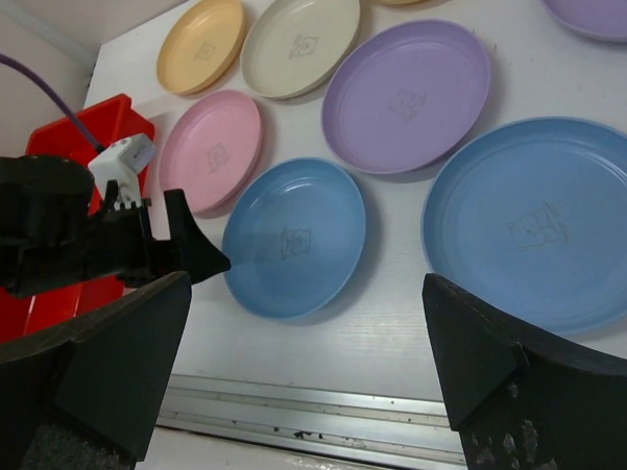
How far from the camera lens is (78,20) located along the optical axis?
2.929 feet

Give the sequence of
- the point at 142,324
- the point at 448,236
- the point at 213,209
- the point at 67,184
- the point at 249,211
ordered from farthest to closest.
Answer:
1. the point at 213,209
2. the point at 249,211
3. the point at 448,236
4. the point at 67,184
5. the point at 142,324

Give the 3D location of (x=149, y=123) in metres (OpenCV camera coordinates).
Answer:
(-0.285, -0.194, 0.710)

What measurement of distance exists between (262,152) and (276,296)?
0.686 feet

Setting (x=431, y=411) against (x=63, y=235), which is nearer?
(x=63, y=235)

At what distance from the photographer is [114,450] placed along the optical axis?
0.321 ft

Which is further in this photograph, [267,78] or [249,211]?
[267,78]

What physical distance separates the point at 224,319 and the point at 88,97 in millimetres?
680

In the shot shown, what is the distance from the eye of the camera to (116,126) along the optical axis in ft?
2.125

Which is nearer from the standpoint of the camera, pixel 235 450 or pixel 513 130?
pixel 513 130

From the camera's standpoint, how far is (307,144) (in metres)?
0.537

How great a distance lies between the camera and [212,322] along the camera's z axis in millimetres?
531

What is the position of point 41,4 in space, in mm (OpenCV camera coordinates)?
(-575, -487, 859)

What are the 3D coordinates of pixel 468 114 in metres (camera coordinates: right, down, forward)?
(0.167, -0.130, 0.434)

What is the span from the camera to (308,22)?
1.986ft

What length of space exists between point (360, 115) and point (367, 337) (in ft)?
0.880

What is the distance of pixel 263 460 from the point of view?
0.433 m

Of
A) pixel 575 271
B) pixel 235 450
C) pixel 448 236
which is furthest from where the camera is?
pixel 235 450

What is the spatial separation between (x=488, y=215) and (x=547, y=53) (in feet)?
0.599

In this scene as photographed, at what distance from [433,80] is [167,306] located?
1.428 feet

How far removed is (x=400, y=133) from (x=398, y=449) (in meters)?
0.330

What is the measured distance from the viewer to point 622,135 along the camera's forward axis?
0.336 meters

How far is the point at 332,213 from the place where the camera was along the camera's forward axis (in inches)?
19.10
